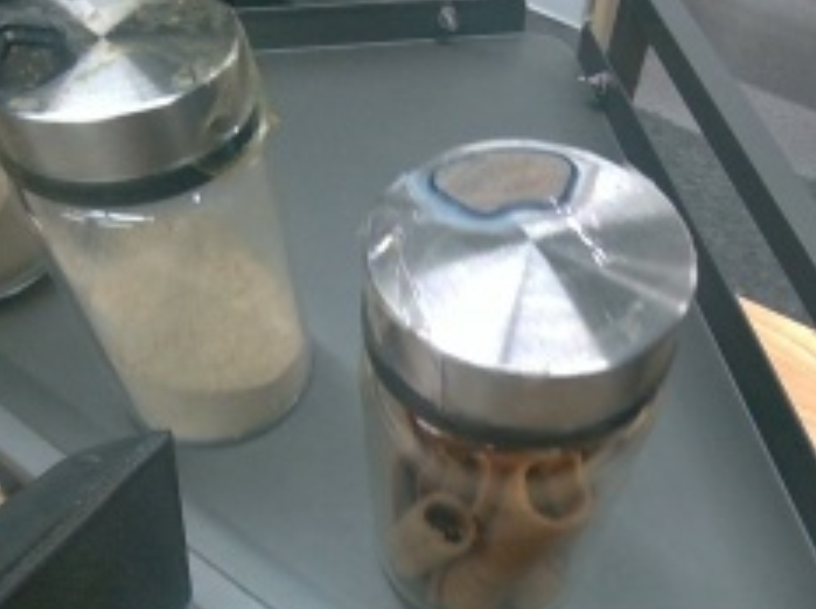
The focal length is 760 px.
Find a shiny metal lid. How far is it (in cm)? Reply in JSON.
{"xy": [527, 239], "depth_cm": 12.1}
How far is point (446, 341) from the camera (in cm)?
11.0
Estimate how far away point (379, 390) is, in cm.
13.0
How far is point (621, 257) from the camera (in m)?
0.12
